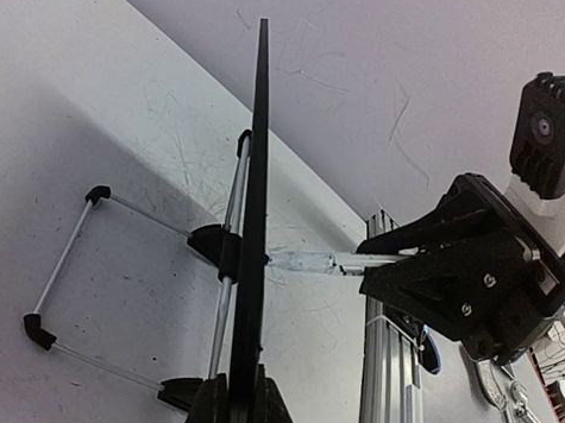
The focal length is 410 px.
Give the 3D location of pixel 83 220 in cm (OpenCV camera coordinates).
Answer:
(-16.0, 0.9, 30.0)

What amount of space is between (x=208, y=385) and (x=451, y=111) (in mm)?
707

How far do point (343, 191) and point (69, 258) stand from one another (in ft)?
1.892

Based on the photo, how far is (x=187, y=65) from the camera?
641mm

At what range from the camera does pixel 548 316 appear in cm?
16.8

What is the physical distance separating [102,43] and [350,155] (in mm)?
468

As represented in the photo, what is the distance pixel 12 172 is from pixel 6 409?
0.607ft

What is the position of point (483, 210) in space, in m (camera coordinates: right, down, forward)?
(0.105, 0.001, 0.194)

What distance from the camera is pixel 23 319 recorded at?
0.702 ft

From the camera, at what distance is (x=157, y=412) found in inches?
9.66

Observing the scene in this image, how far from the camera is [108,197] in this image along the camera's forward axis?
1.098 ft

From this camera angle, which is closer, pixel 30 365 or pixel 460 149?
pixel 30 365

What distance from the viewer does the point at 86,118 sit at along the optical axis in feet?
1.233

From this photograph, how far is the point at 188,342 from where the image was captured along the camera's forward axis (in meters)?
0.305

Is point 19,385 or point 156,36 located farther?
point 156,36

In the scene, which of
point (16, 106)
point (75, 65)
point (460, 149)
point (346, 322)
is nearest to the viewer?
point (16, 106)

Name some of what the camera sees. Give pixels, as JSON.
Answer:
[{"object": "wire stand", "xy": [68, 266]}]

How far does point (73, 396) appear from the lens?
0.209 metres
